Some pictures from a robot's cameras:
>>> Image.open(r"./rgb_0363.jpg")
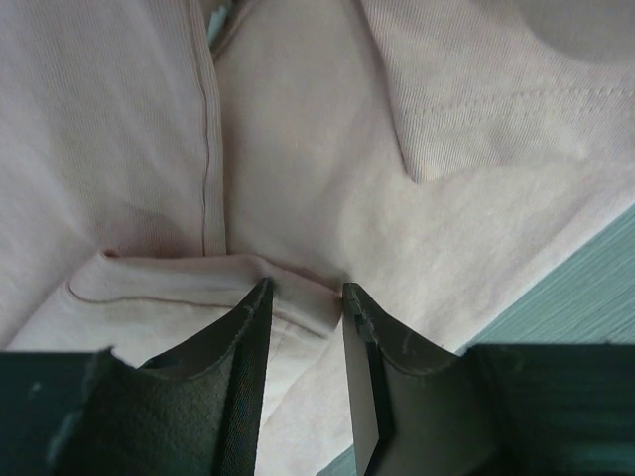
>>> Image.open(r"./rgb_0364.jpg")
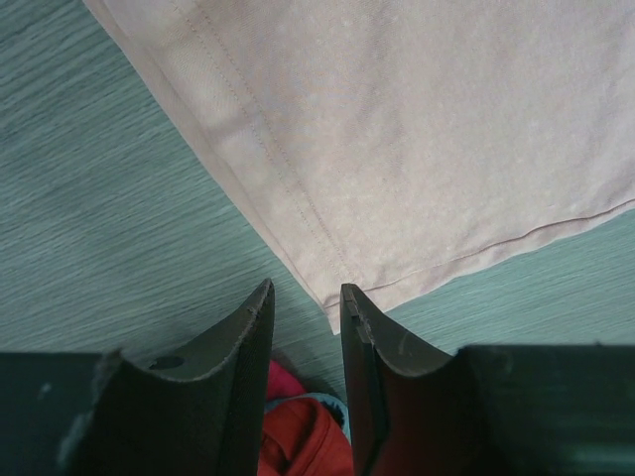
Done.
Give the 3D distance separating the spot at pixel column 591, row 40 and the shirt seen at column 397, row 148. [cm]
As the crow flies, the spot at pixel column 591, row 40 to the shirt seen at column 397, row 148 is 8.8 cm.
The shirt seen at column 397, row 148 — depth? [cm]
The shirt seen at column 397, row 148 lies at roughly 18.3 cm from the camera.
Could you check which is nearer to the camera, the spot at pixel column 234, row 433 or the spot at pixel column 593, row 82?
Comparing how far the spot at pixel column 234, row 433 and the spot at pixel column 593, row 82 are from the camera, the nearer is the spot at pixel column 234, row 433.
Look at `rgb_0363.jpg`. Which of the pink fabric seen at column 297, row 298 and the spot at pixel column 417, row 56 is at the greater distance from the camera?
Comparing how far the pink fabric seen at column 297, row 298 and the spot at pixel column 417, row 56 are from the camera, the farther is the pink fabric seen at column 297, row 298.
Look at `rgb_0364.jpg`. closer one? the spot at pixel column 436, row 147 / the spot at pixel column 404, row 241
Weighing the spot at pixel column 436, row 147 against the spot at pixel column 404, row 241 for camera distance, the nearer is the spot at pixel column 436, row 147.
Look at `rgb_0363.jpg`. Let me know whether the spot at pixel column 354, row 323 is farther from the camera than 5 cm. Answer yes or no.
Yes.
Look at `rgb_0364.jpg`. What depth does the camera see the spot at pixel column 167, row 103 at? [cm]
The spot at pixel column 167, row 103 is at a depth of 16.6 cm.
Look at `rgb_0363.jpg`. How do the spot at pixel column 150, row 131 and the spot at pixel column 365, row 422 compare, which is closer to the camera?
Of the spot at pixel column 150, row 131 and the spot at pixel column 365, row 422, the camera is closer to the spot at pixel column 365, row 422.
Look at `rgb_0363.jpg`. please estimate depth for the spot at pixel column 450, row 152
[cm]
From the lens, the spot at pixel column 450, row 152 is about 12.3 cm away.
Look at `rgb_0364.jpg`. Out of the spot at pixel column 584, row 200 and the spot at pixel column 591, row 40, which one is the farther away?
Seen from the camera, of the spot at pixel column 584, row 200 and the spot at pixel column 591, row 40 the further one is the spot at pixel column 584, row 200.
